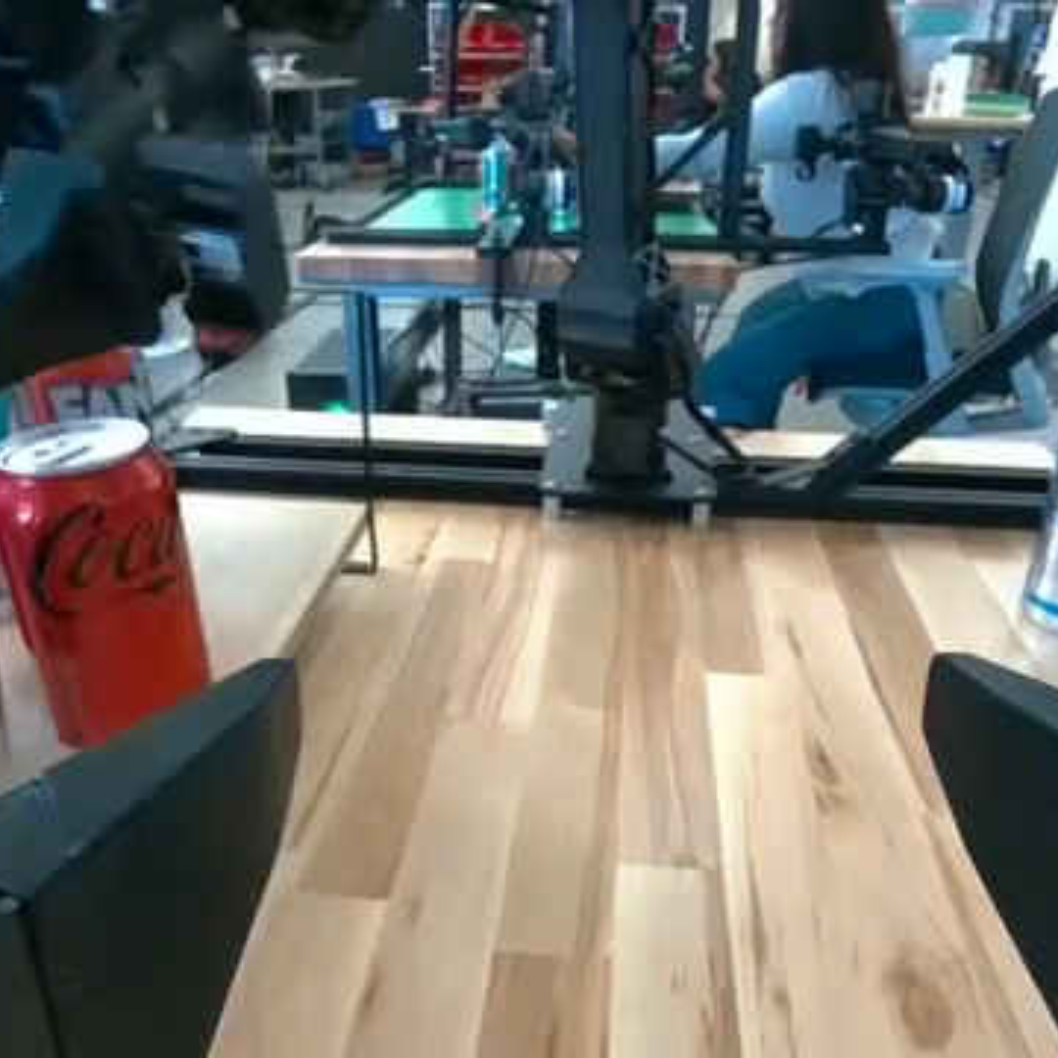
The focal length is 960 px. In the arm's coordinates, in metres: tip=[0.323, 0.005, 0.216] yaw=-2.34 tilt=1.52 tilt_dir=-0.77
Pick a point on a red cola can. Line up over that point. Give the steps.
Red cola can: pixel (107, 574)
Where the gripper would land: below the picture
Gap right in the picture ≈ -0.163 m
Gap up in the picture ≈ 0.213 m
Picture right, in the arm's axes = (cos(yaw), sin(yaw)) = (cos(-2.34), sin(-2.34)) = (-0.696, -0.718)
Picture up, in the arm's axes = (-sin(yaw), cos(yaw)) = (0.718, -0.696)
Move = gap right × picture right + gap up × picture up = -0.163 × (-0.696, -0.718) + 0.213 × (0.718, -0.696) = (0.266, -0.031) m
New position = tip + move = (0.323, 0.005) + (0.266, -0.031) = (0.589, -0.026) m
Distance to move = √(0.266² + (-0.031)²) = 0.268 m
Lined up to begin with (within 0.02 m)? 0.268 ≥ 0.02, so no
